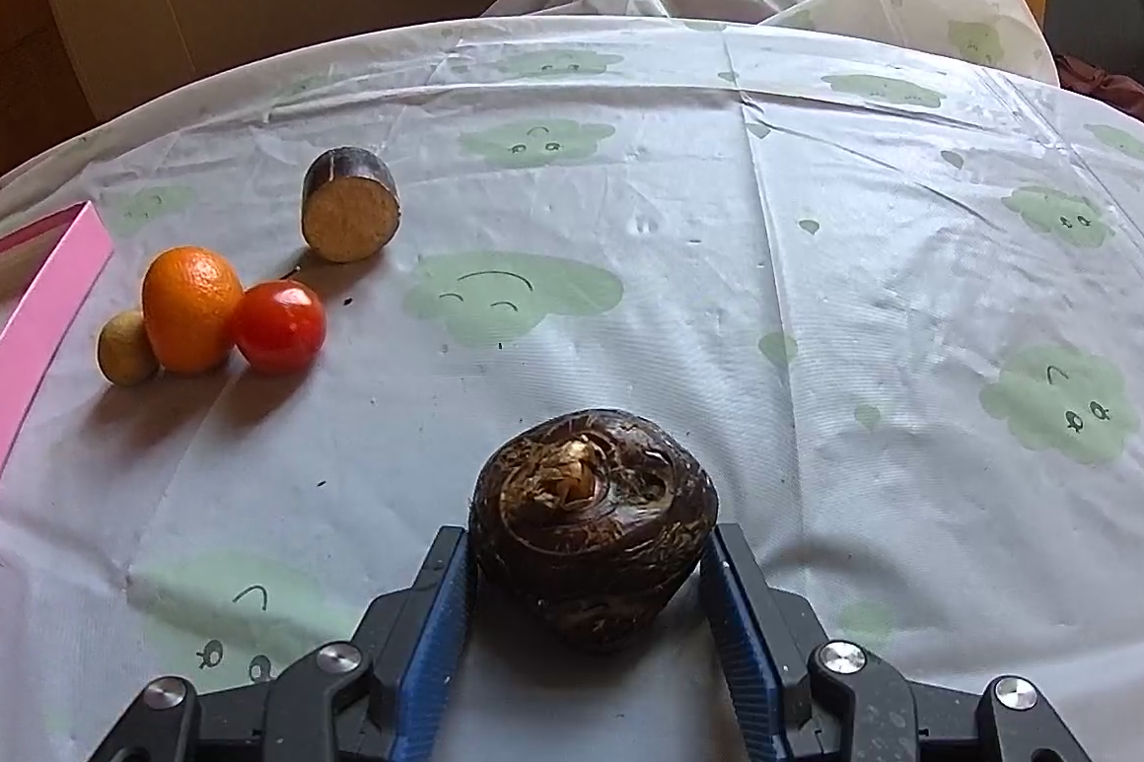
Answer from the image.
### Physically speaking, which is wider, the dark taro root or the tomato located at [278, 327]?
dark taro root

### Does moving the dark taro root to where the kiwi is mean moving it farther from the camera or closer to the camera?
farther

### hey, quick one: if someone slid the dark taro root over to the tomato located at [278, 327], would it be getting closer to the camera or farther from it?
farther

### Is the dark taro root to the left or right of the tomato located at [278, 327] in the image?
right

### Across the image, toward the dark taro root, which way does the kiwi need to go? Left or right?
right

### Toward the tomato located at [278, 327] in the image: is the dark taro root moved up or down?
up

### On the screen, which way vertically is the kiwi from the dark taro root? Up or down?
up

